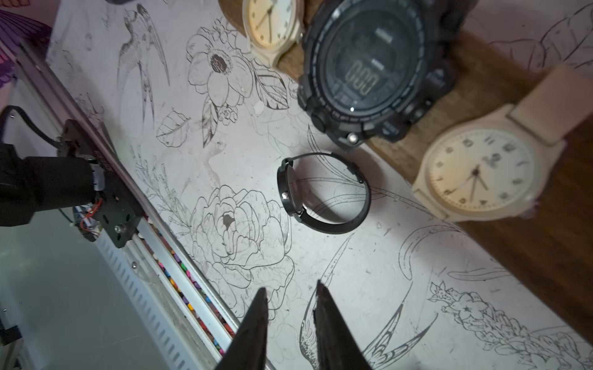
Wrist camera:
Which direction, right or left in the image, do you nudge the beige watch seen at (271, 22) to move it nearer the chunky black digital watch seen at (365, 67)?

right

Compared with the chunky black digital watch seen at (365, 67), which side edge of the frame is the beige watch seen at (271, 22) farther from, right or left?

right

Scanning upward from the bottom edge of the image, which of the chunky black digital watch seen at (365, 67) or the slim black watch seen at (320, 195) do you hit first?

the slim black watch

